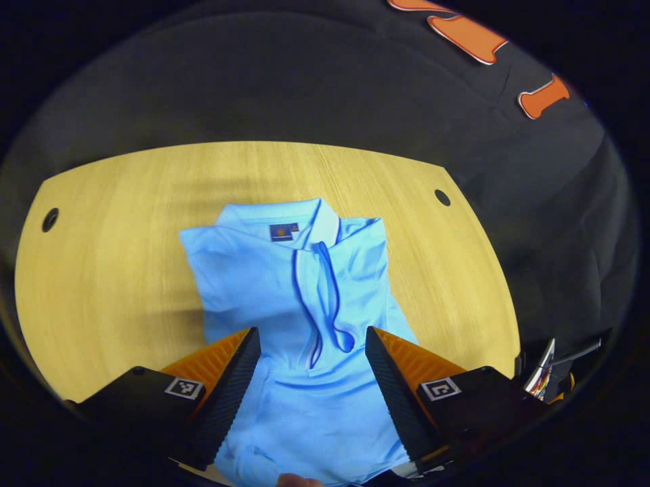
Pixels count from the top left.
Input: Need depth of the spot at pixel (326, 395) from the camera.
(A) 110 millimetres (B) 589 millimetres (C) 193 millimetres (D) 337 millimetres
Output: (C) 193 millimetres
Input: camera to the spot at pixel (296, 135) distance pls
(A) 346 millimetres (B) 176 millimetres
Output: (A) 346 millimetres
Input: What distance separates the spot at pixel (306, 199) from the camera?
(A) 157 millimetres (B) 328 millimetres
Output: (B) 328 millimetres
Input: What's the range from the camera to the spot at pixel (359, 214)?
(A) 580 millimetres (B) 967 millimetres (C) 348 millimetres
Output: (C) 348 millimetres
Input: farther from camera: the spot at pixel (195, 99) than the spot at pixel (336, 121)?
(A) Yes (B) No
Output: (B) No
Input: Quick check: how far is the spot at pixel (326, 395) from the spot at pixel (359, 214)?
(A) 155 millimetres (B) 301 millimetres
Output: (B) 301 millimetres
